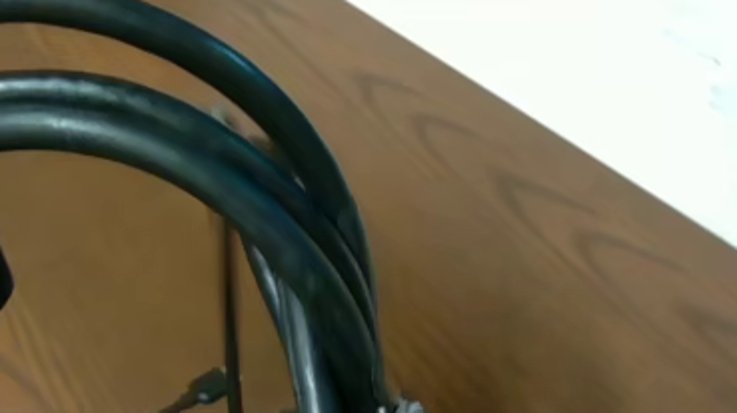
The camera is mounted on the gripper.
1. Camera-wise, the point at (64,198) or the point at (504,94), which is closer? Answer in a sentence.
In the depth comparison of the point at (64,198) and the point at (504,94), the closer one is the point at (64,198).
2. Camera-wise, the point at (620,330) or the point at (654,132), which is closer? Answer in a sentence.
In the depth comparison of the point at (620,330) and the point at (654,132), the closer one is the point at (620,330).
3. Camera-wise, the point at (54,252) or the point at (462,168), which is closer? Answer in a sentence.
In the depth comparison of the point at (54,252) and the point at (462,168), the closer one is the point at (54,252).
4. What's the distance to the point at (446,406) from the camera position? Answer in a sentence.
The point at (446,406) is at a depth of 453 mm.
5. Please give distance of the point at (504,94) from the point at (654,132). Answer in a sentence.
The estimated distance from the point at (654,132) to the point at (504,94) is 167 mm.
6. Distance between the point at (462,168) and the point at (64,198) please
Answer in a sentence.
The point at (462,168) and the point at (64,198) sit about 365 mm from each other.
